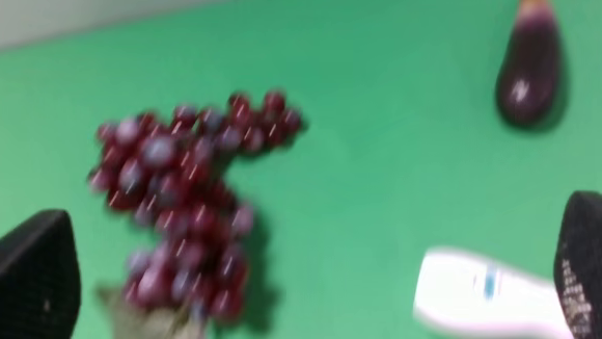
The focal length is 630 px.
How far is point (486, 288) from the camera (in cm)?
29.8
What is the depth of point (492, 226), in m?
0.351
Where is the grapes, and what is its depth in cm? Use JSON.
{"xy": [178, 194], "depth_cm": 32.5}
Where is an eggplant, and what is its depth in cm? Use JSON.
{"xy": [527, 62], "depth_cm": 38.3}
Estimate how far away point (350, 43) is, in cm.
47.5
